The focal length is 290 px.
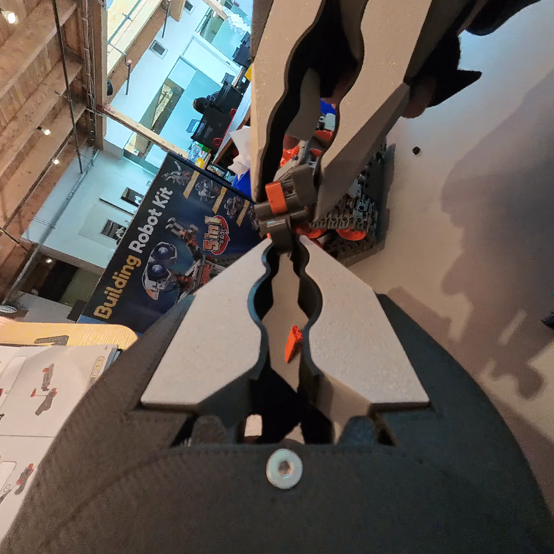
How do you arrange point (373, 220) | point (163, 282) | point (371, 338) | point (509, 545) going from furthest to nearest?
point (163, 282)
point (373, 220)
point (371, 338)
point (509, 545)

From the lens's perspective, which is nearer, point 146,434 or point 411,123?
point 146,434

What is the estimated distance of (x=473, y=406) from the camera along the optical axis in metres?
0.062

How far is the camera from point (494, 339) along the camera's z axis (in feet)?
0.587

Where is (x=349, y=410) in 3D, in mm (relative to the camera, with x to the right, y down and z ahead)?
(16, 30, 66)

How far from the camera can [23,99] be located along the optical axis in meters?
4.425

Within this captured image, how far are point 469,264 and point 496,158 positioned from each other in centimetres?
9.6

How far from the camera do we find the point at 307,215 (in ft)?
0.399

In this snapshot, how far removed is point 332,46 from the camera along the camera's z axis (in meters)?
0.138

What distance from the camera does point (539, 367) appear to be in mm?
155

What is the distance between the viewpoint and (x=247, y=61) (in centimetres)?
321.9

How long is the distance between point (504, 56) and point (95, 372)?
0.510m

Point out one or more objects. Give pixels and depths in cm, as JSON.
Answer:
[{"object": "tracked robot model", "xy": [352, 210], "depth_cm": 29.8}]

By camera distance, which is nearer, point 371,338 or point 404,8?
point 371,338

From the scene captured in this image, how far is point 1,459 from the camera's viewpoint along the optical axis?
0.896 feet

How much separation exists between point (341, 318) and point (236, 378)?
3.5cm

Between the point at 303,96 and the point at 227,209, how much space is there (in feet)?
1.077

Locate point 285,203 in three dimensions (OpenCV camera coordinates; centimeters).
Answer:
(0.4, -3.1, 11.8)
